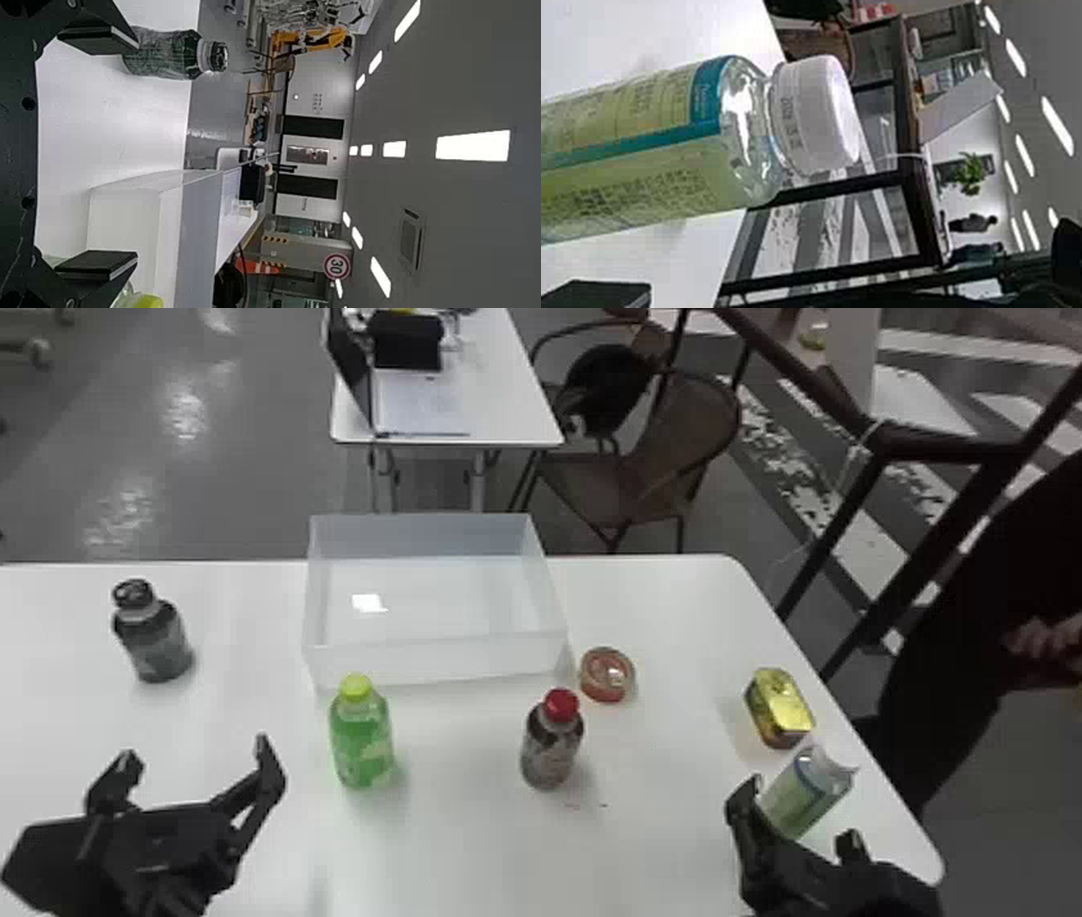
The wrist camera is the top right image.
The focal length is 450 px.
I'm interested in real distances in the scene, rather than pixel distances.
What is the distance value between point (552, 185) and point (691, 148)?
0.06 m

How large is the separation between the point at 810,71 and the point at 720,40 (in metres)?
0.37

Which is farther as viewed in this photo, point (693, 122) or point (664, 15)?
point (664, 15)

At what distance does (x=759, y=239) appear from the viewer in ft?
7.42

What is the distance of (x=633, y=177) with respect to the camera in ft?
0.54

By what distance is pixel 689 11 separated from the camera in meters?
0.45

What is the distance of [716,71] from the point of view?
0.16 meters

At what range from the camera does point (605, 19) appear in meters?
0.34

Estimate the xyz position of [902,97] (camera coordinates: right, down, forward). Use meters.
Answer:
(0.277, -0.171, 1.318)

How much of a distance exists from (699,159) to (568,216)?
0.06 metres

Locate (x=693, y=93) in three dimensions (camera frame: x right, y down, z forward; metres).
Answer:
(-0.040, -0.021, 0.158)

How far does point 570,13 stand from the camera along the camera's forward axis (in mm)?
306

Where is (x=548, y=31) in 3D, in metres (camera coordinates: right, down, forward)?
(-0.160, -0.076, 0.286)

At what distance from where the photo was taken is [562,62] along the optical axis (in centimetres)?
29.3

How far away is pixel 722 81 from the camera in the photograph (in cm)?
15.7

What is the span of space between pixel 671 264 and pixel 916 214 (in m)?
0.84

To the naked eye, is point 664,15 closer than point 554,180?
No

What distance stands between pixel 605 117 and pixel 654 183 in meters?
0.03

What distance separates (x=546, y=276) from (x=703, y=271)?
0.15 metres

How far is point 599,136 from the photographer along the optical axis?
167 mm
